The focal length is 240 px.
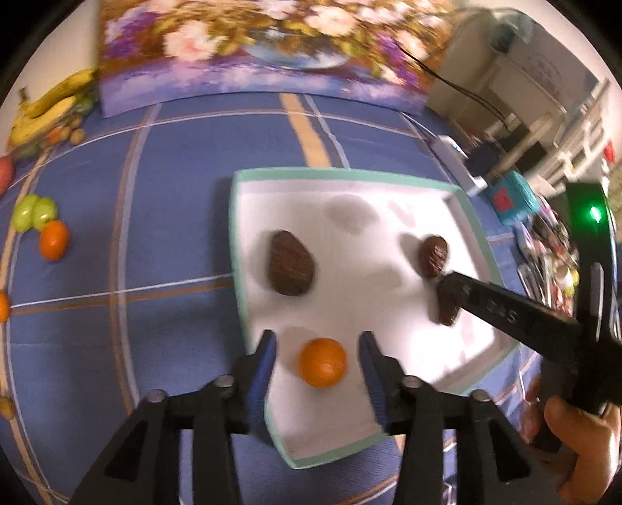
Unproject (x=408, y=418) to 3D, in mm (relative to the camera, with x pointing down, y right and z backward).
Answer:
(48, 31, -63)

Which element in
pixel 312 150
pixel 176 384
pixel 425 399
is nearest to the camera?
pixel 425 399

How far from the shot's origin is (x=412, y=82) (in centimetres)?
32.4

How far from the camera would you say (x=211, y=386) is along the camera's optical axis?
0.234 ft

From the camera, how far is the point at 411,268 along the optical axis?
0.769 ft

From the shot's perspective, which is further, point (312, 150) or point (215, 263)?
point (312, 150)

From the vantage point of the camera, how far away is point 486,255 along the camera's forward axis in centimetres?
25.8

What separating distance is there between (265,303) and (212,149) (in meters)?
0.18

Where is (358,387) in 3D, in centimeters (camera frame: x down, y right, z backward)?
(9.4, 3.5, -17.7)

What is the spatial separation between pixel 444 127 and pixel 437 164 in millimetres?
221

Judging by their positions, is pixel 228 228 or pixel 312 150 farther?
pixel 312 150

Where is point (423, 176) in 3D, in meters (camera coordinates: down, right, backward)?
(-0.143, 0.162, -0.308)

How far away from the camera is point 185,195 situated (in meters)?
0.20

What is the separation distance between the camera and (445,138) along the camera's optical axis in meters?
0.34

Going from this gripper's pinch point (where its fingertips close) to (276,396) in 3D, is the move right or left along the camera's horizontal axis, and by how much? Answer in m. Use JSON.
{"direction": "left", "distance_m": 0.028}

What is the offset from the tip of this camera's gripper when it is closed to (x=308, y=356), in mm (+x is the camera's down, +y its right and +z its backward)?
(20, -4, -20)

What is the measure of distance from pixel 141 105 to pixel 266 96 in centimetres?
20.0

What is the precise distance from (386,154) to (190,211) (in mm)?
264

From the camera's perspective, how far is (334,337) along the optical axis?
187mm

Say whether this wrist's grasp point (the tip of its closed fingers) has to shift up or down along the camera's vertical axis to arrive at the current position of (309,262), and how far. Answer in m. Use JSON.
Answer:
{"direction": "up", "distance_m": 0.042}

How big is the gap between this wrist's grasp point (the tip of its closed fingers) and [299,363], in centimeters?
3.8

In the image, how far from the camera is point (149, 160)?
19.6 cm

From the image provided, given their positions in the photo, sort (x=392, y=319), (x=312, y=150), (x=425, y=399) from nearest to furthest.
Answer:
(x=425, y=399) < (x=392, y=319) < (x=312, y=150)

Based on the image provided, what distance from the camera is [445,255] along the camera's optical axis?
220 mm

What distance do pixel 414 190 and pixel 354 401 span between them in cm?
24.9

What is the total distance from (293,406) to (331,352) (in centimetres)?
5.5

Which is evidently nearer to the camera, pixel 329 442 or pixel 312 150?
pixel 329 442
